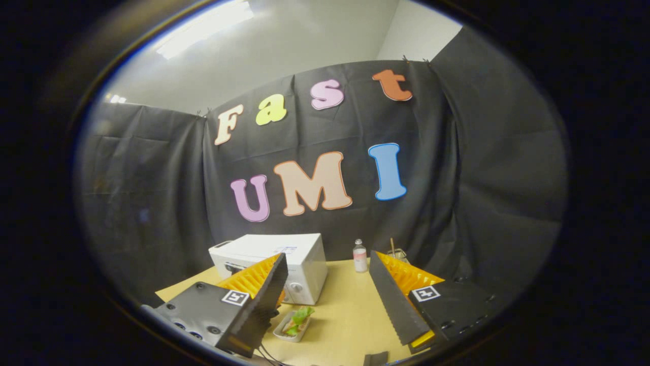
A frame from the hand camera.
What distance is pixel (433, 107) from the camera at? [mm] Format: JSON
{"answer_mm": 634}
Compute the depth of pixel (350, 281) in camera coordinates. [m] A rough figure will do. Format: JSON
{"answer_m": 0.57}
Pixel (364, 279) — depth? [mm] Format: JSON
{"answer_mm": 567}
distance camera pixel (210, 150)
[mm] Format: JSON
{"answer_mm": 957}
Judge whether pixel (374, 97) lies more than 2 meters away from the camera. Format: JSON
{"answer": false}
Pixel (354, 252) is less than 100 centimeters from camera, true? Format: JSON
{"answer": true}
